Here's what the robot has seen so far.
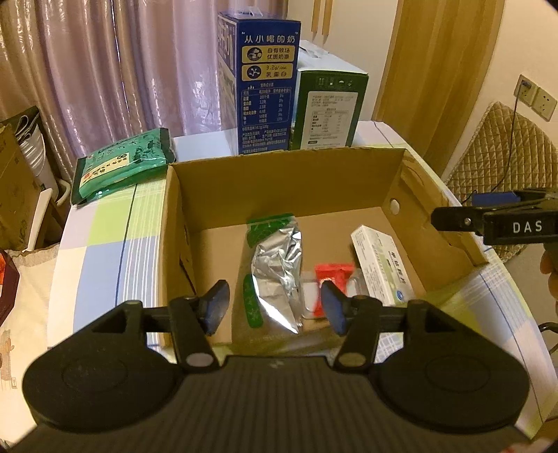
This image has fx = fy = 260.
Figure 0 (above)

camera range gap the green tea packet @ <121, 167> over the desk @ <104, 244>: 54 mm
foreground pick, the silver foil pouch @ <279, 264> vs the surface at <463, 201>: the silver foil pouch @ <279, 264>
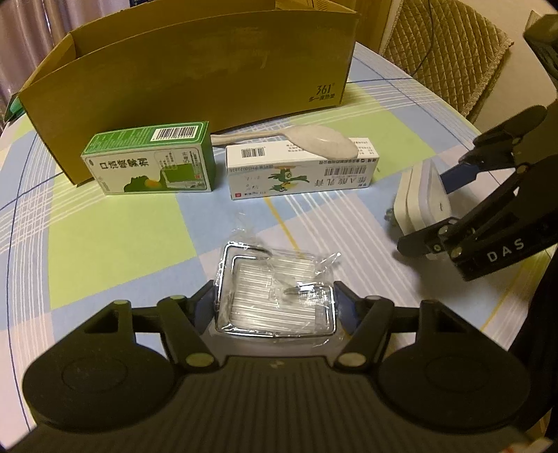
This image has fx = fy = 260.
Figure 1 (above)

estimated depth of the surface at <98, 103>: 161 mm
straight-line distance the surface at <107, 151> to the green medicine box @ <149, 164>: 39 mm
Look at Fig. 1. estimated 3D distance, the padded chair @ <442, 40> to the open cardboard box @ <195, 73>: 833 mm
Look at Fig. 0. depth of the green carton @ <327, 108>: 395 mm
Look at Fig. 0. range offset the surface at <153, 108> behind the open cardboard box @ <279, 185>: 869 mm
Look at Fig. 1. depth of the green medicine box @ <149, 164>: 186 mm
